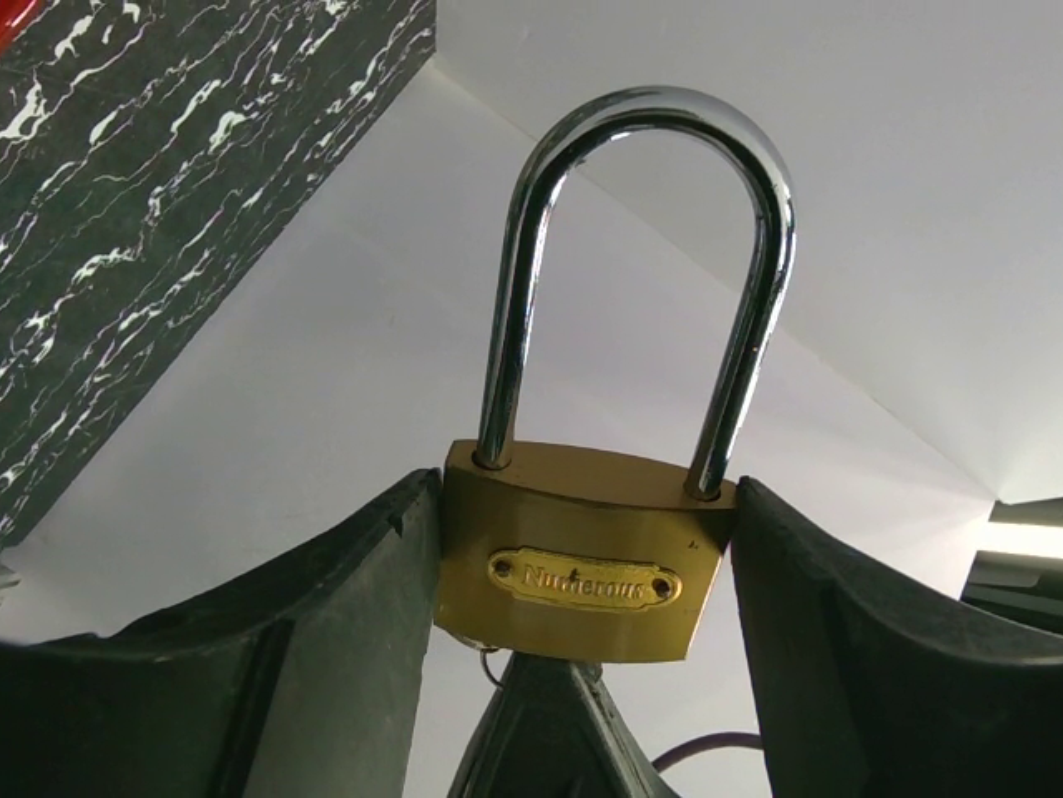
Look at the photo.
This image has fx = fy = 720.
Prompt: A scan reads the image's pixels row by row starting from the bottom. Which does it reach first, the brass padlock or the steel shackle?
Response: The brass padlock.

Prompt: In top-left-origin pixel coordinates, would checking whether the y of the steel shackle exceeds the y of the brass padlock return true?
Response: No.

